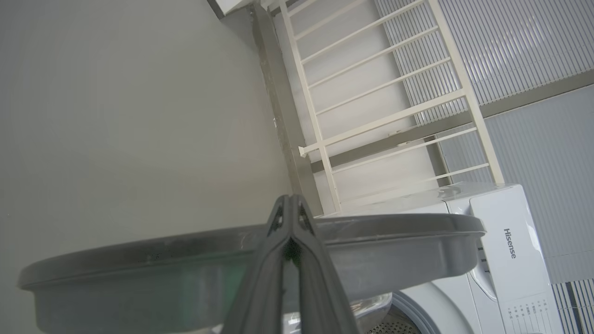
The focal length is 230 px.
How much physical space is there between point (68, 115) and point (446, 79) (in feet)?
4.79

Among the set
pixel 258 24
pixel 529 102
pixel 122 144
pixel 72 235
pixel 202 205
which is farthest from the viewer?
pixel 258 24

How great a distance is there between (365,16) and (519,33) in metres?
0.76

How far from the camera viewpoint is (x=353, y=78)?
1352mm

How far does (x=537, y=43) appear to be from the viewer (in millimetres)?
979

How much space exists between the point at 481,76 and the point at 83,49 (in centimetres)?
157.5

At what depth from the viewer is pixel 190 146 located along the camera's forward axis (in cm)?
82.9

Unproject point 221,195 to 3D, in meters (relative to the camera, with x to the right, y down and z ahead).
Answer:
(-0.307, 0.062, 0.897)

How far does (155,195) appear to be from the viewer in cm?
66.1

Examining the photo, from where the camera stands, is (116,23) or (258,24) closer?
(116,23)

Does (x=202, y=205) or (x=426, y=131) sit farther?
(x=426, y=131)

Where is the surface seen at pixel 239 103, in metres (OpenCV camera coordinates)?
(-0.312, -0.405, 1.198)

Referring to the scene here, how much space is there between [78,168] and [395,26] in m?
1.49

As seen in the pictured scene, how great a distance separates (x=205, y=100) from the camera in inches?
38.07

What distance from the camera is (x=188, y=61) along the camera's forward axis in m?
0.94

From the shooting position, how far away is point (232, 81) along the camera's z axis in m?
1.20

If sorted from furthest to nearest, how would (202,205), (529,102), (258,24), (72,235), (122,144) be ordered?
(258,24), (529,102), (202,205), (122,144), (72,235)

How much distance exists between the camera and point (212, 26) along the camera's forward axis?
1167 millimetres

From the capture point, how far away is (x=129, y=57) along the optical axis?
69.4cm

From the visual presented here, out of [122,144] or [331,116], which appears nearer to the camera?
[122,144]

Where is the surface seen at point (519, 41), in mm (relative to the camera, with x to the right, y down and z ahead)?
(1049, -657, 1008)

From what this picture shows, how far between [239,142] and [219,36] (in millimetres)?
615

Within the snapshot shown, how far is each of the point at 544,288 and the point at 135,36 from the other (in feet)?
4.04
